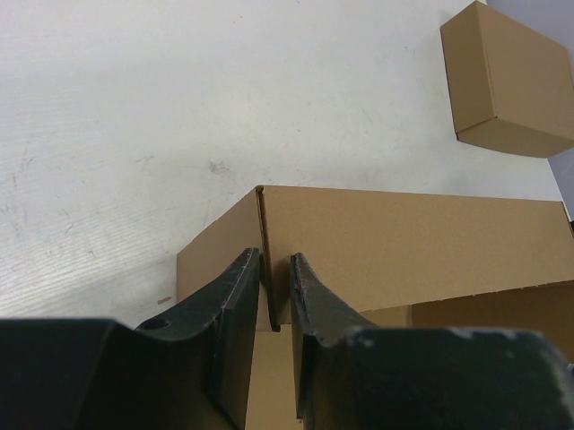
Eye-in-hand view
Input: From pixel x=358, y=185, how far is pixel x=528, y=306?
a. 71.2 centimetres b. 20.5 centimetres c. 132.7 centimetres d. 38.2 centimetres
Output: b.
Input: Where along the depth axis is pixel x=432, y=109, counting from the camera?
a. 50.8 centimetres b. 23.7 centimetres
Output: a.
Input: Judge whether pixel x=528, y=306 lies more than 20 centimetres away from the camera.
a. No b. Yes
Output: b.
Input: Depth of pixel x=182, y=180 from the viewer?
a. 133.2 centimetres b. 272.5 centimetres c. 65.1 centimetres d. 31.8 centimetres
Output: d.
Input: If I'm looking through this camera, how far away is pixel x=358, y=185?
a. 90.2 centimetres b. 41.7 centimetres
Output: b.
Input: If I'm looking through this camera, how far away is pixel x=275, y=120?
a. 59.3 centimetres b. 37.7 centimetres
Output: b.
